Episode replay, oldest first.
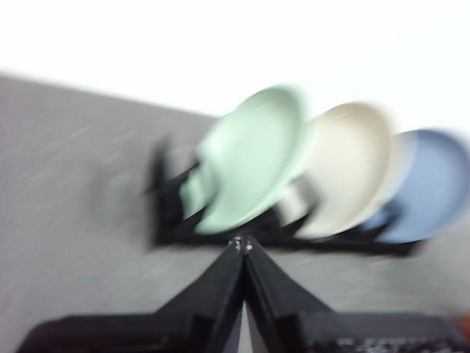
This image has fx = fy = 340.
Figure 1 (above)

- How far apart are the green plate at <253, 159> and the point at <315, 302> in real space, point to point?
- about 34.7 centimetres
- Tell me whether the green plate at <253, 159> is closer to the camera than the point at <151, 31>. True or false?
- true
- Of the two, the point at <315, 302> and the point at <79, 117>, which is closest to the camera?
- the point at <315, 302>
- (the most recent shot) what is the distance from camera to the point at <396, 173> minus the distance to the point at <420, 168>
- about -15.4 centimetres
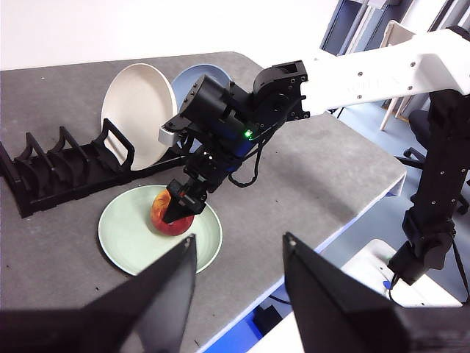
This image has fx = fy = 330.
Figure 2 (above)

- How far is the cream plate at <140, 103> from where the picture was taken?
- about 66.1 centimetres
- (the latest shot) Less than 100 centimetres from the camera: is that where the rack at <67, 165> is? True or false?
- true
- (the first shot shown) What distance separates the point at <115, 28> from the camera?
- about 66.5 centimetres
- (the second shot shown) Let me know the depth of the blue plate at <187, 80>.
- about 76.1 centimetres
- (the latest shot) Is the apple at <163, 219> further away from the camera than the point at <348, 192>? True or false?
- false
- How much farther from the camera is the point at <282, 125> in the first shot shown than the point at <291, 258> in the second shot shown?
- 30.2 centimetres
